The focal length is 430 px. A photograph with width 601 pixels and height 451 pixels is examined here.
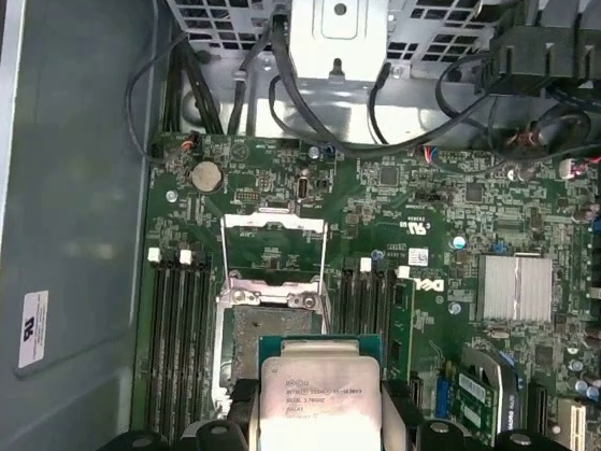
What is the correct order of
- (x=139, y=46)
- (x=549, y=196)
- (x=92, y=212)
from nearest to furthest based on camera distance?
(x=92, y=212)
(x=139, y=46)
(x=549, y=196)

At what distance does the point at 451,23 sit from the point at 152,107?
0.199 metres

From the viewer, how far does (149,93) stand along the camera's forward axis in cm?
28.6

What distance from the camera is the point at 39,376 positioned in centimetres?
18.2

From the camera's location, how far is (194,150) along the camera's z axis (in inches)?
11.38

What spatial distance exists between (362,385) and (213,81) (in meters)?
0.243

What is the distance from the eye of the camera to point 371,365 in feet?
0.511

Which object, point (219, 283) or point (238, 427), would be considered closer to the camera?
point (238, 427)

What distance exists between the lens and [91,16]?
0.667 ft

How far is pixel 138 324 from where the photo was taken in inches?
11.15

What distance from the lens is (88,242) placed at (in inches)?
8.58

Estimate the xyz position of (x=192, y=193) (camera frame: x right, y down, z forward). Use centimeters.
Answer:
(-7.3, -2.2, 29.0)

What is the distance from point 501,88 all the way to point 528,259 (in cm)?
11.2

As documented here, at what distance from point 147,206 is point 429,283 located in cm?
19.7

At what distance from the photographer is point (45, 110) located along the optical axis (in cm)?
17.1

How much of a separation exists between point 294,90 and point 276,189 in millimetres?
78

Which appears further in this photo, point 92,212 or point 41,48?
point 92,212

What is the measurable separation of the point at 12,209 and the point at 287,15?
164 millimetres

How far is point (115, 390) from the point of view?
265mm

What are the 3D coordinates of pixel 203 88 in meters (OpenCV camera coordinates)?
(-0.068, -0.096, 0.301)

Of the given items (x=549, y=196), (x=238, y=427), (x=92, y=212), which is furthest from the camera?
(x=549, y=196)

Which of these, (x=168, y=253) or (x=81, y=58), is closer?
(x=81, y=58)

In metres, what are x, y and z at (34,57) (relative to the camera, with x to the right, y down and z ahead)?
(-0.100, -0.063, 0.159)
